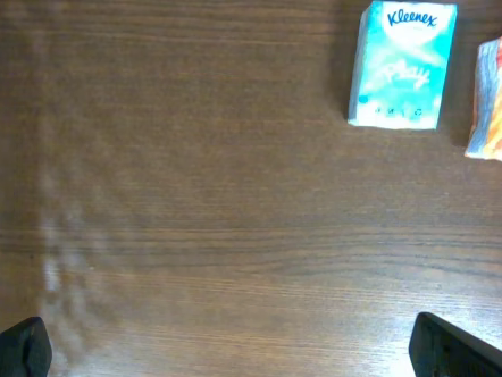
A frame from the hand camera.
(1) What two moves in the plane perpendicular to the gripper's axis would put the TCP in line with the Kleenex tissue pack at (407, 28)?
A: right: 0.108 m; down: 0.071 m
B: left: 0.108 m; up: 0.071 m
C: right: 0.108 m; up: 0.071 m
D: left: 0.108 m; down: 0.071 m
Solution: C
(2) Still short of the Kleenex tissue pack after the jaws advance 0.1 m straight ahead?
A: No
B: Yes
Solution: B
